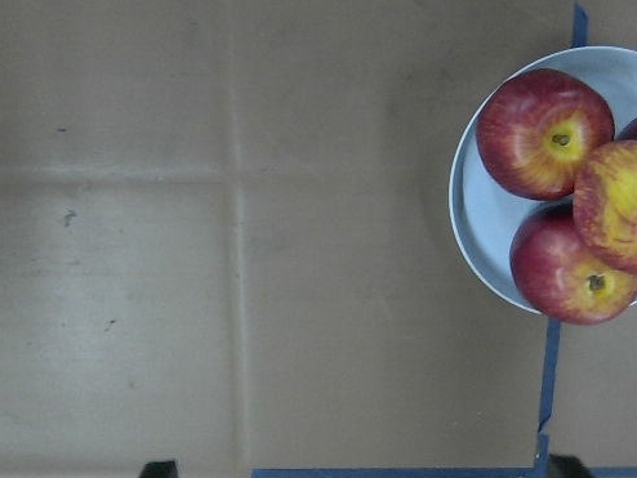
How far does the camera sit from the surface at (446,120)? 413 mm.
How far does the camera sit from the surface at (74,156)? 416 mm.
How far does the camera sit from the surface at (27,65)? 403 mm.
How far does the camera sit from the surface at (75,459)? 464 mm.
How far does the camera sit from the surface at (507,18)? 400 mm.
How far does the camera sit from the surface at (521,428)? 463 mm.
